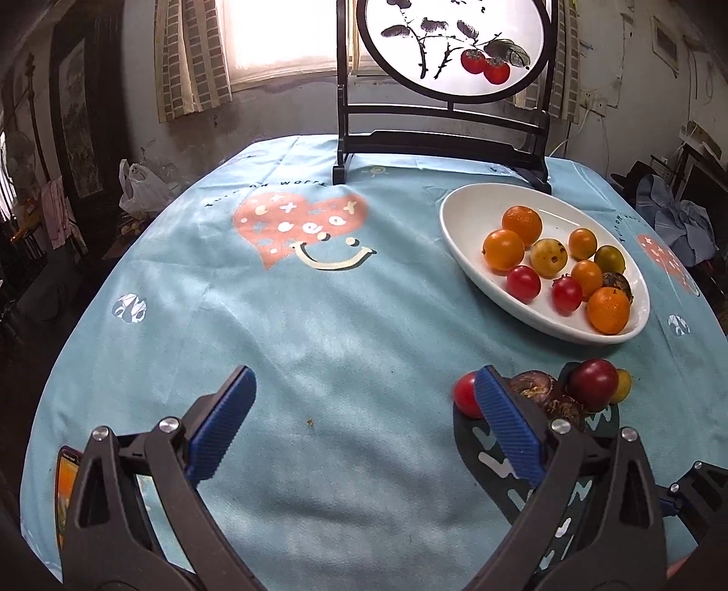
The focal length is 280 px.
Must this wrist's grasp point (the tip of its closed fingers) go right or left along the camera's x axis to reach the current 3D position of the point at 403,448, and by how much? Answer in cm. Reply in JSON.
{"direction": "right", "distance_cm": 2.3}

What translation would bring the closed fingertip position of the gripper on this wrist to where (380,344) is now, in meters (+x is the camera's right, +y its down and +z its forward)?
(0.012, 0.004, 0.061)

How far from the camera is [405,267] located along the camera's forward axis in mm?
251

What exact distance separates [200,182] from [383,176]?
0.31 m

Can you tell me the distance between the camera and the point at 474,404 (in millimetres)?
141

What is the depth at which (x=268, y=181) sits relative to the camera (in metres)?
0.39

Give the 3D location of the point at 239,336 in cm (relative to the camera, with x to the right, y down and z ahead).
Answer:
(-9.3, 3.6, 19.3)

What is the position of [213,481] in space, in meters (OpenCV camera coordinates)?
(-0.090, 0.115, 0.118)

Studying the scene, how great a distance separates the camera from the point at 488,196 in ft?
1.03

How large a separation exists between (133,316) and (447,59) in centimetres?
52.1

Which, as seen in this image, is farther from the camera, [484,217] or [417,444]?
[484,217]

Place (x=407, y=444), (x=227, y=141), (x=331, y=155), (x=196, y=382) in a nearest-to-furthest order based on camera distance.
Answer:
(x=407, y=444) < (x=196, y=382) < (x=331, y=155) < (x=227, y=141)

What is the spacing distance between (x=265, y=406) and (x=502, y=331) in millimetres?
178

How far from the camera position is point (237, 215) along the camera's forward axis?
295 mm

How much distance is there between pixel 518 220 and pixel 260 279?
255 millimetres

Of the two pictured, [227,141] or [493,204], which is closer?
[493,204]

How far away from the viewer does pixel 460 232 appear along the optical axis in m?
0.27

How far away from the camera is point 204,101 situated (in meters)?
0.74

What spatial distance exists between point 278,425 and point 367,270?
15.0cm

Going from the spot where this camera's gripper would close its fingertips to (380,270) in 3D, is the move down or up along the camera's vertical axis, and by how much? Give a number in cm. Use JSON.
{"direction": "up", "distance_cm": 5.1}

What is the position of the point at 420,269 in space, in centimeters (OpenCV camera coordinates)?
(5.0, -1.7, 24.7)

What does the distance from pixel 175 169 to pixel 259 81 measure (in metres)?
0.58

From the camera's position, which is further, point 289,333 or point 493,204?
point 493,204

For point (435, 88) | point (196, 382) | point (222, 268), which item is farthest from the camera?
point (435, 88)

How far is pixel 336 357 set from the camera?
0.603 ft

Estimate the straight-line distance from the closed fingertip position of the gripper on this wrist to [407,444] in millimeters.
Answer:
63

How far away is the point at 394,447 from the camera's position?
14.1 cm
